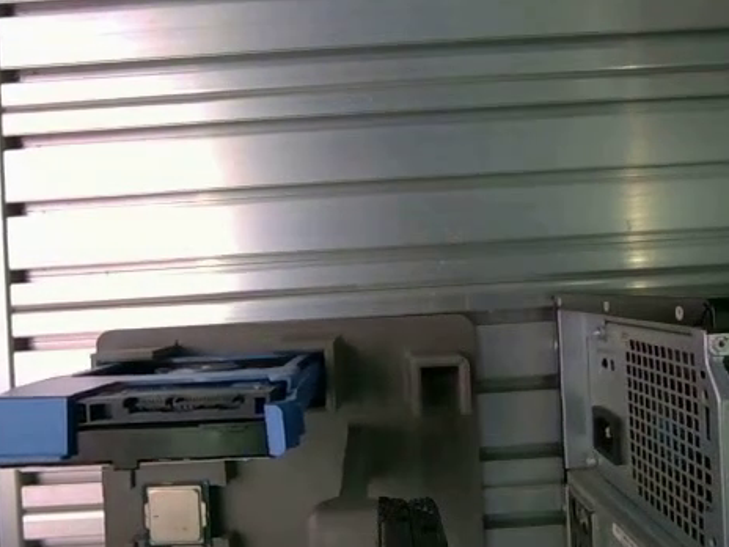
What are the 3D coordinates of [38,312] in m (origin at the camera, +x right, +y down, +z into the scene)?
(-0.192, 0.023, 0.366)

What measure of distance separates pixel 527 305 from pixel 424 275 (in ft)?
0.203

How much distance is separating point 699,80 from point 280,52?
0.812 feet

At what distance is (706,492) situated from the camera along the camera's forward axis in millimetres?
210

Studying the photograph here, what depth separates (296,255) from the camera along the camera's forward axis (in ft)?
1.193

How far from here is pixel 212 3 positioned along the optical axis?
36.6 centimetres

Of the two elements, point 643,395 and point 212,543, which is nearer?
point 643,395

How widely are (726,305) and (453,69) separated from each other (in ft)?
0.735

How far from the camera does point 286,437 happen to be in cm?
19.9

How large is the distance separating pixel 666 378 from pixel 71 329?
317mm

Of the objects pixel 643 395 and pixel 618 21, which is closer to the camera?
pixel 643 395

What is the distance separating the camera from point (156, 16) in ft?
1.203

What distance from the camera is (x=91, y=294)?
36.6cm

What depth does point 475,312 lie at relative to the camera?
1.185 feet

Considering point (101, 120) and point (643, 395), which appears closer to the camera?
point (643, 395)

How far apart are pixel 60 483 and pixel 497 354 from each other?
26.7 cm

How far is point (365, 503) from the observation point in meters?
0.226

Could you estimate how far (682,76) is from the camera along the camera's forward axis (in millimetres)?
362

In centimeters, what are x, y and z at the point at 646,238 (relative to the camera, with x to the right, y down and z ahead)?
(16.5, -2.1, 36.0)

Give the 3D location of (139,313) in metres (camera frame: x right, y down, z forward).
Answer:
(-0.132, 0.023, 0.365)

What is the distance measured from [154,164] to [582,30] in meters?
0.263
